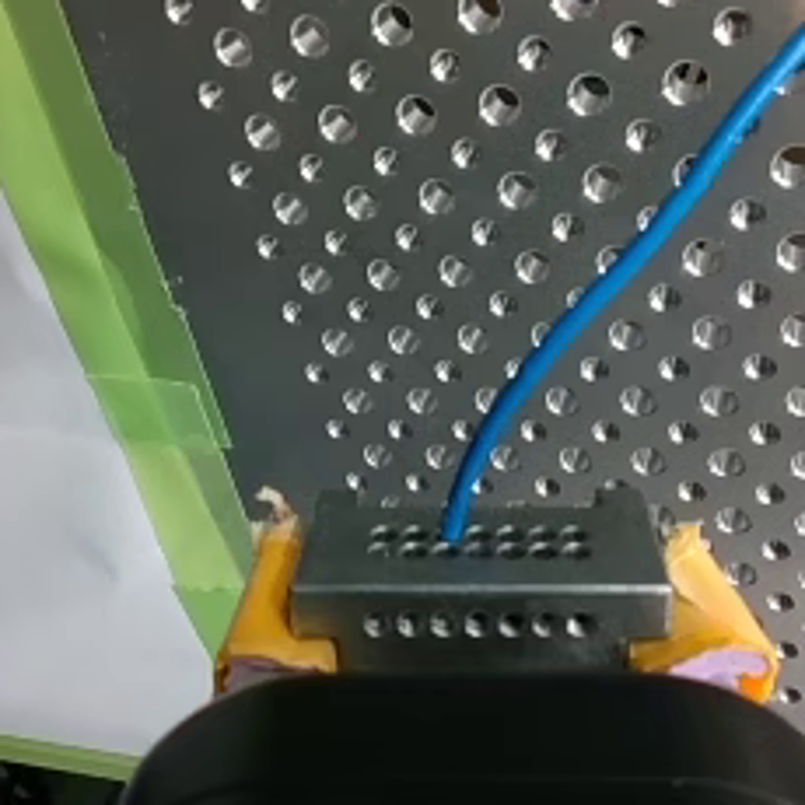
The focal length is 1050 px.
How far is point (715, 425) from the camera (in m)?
0.266
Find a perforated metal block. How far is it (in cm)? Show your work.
Position in the image: (530, 600)
Edges: (295, 581), (666, 581)
Apparent size = 666 - 295 = 371 px
Real size ~ 3.9 cm
Distance = focal length * real size / apparent size = 1050 * 3.9 / 371 = 11.0 cm
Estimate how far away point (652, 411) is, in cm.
27.0
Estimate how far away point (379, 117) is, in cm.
24.1
